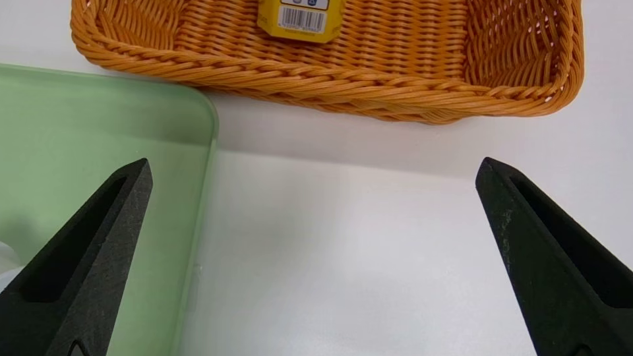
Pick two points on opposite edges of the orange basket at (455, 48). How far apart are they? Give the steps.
Real span ≈ 29.1 cm
Opposite edges: (73, 37), (581, 37)
Span in pixels = 581 - 73 = 508 px
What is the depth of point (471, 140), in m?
0.322
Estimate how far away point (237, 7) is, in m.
0.342
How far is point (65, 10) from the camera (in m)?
0.360
